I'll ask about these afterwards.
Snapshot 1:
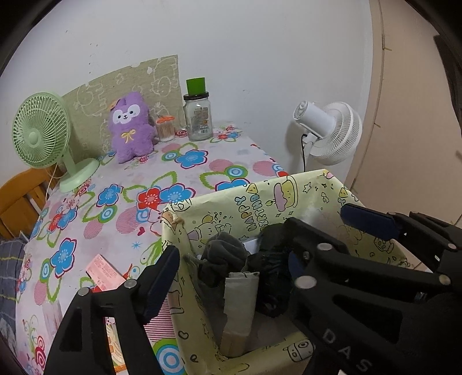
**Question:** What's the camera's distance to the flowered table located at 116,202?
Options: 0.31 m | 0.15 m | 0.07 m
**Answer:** 0.31 m

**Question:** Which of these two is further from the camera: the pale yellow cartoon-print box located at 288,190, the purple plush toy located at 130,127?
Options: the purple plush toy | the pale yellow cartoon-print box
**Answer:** the purple plush toy

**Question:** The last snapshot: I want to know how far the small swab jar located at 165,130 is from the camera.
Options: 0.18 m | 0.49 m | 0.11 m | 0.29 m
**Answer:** 0.49 m

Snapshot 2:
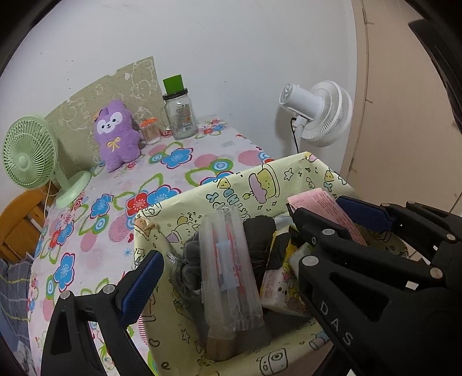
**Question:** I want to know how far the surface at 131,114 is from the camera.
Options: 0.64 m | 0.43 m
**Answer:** 0.43 m

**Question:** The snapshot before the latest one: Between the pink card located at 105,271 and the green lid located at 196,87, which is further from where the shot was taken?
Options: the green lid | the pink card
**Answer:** the green lid

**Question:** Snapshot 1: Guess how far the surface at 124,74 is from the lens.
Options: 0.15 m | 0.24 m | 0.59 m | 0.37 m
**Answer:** 0.37 m

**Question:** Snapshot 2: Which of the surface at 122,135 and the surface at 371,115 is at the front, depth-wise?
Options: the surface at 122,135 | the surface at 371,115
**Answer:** the surface at 122,135

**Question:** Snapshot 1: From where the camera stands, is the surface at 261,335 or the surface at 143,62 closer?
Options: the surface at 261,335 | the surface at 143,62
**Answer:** the surface at 261,335

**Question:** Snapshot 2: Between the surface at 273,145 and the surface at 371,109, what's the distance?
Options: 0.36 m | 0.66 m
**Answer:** 0.66 m

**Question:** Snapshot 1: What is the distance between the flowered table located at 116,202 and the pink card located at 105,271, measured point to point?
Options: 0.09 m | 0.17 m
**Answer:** 0.17 m

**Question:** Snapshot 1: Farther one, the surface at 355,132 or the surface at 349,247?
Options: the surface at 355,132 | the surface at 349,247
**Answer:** the surface at 355,132

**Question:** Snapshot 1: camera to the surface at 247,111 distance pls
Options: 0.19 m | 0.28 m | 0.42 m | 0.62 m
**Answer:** 0.62 m

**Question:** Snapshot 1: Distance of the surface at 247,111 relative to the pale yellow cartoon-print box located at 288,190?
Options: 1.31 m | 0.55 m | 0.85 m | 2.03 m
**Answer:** 0.55 m

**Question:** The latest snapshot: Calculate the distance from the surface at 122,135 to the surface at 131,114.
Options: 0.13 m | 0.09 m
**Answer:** 0.09 m

